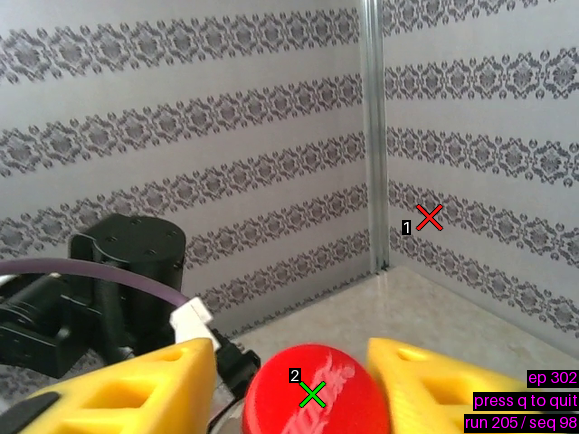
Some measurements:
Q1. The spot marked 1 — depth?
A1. 839 millimetres

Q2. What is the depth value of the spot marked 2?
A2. 71 millimetres

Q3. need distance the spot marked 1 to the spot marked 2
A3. 836 millimetres

